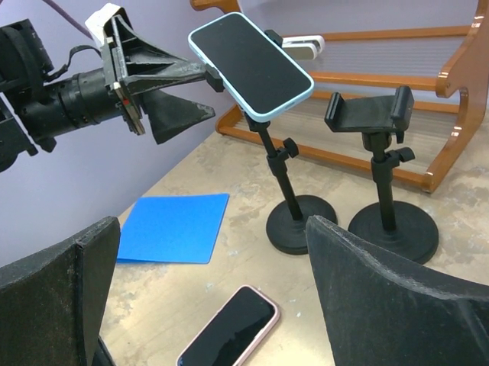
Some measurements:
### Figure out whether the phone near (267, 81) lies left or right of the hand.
Right, as far as I can tell.

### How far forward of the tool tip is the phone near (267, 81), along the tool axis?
217 mm more.

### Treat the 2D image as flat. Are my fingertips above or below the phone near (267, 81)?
The fingertips appear below the phone near (267, 81) in the 2D image.

